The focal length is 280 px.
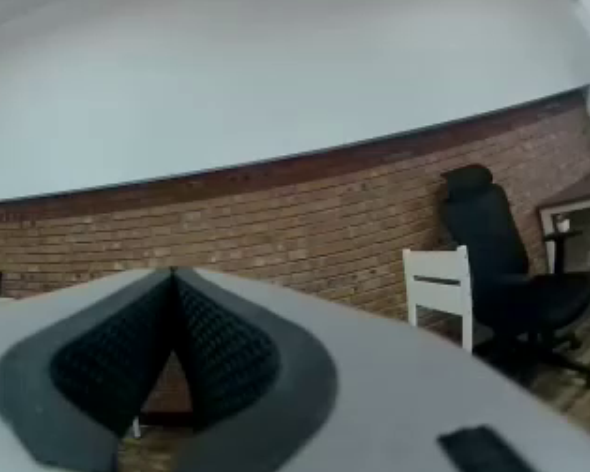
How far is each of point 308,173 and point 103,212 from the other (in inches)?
48.09

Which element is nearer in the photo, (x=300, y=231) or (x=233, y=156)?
(x=233, y=156)

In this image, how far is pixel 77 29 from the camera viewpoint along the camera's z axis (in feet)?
3.966

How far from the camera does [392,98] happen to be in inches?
61.87

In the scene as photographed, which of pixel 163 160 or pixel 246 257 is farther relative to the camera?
pixel 246 257

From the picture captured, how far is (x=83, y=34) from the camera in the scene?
1.221 m

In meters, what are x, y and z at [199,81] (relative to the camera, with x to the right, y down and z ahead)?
(-0.505, -0.867, 1.383)

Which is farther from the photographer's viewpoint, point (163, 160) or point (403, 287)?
point (403, 287)

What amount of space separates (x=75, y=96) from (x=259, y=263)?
1533 mm

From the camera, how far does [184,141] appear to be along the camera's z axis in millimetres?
1375

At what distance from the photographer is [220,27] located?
1401 millimetres

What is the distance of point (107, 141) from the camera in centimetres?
129.5

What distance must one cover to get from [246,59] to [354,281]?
4.560 ft

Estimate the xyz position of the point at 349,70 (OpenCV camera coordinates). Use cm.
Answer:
(37.6, -91.8, 153.1)

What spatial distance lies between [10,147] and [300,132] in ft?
6.222

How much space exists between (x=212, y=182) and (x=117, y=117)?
70.1 cm

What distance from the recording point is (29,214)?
1329 millimetres

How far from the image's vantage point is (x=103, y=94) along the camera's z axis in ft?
4.184

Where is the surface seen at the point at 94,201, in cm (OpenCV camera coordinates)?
(-117.0, -13.7, 141.5)

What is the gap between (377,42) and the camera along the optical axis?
1566 millimetres

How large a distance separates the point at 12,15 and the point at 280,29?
2.357m
